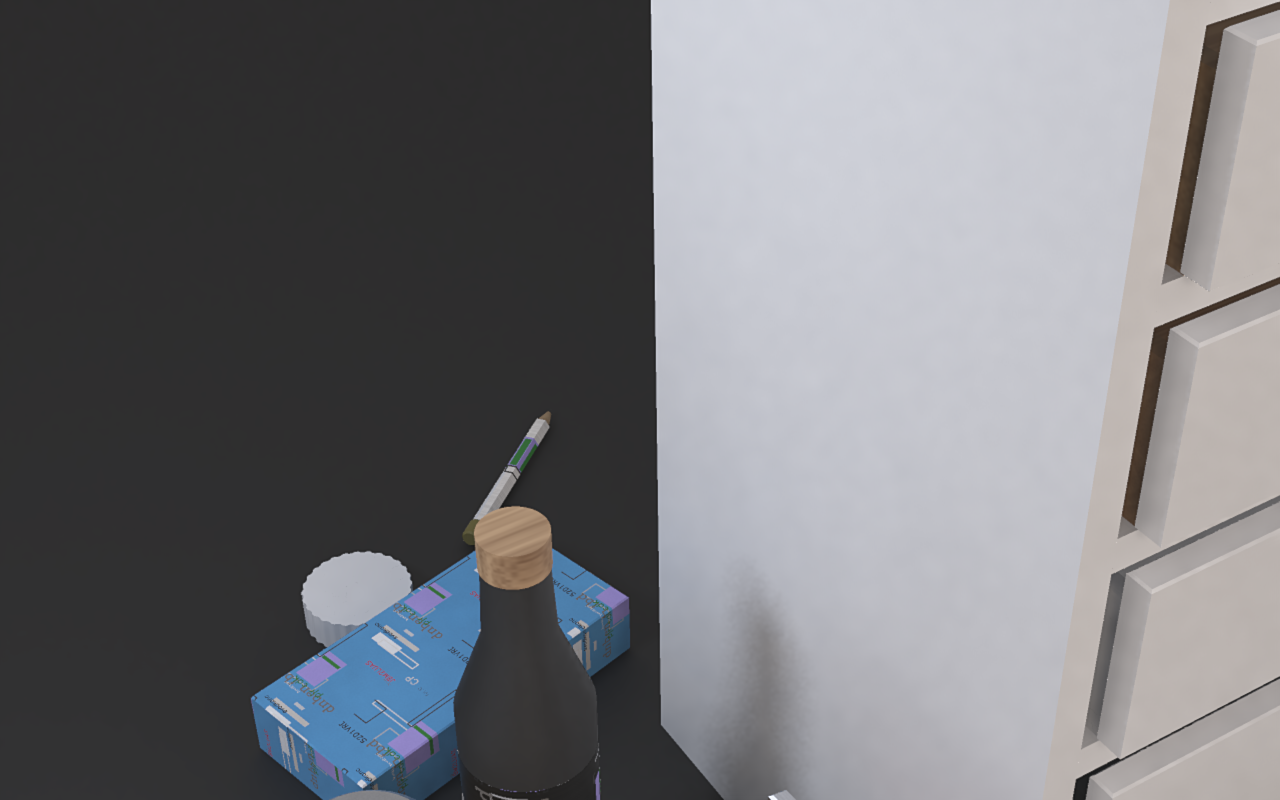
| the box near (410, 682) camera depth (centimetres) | 96.2 |
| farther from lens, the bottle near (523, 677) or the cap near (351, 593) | cap |
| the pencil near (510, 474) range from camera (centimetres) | 113.6 |
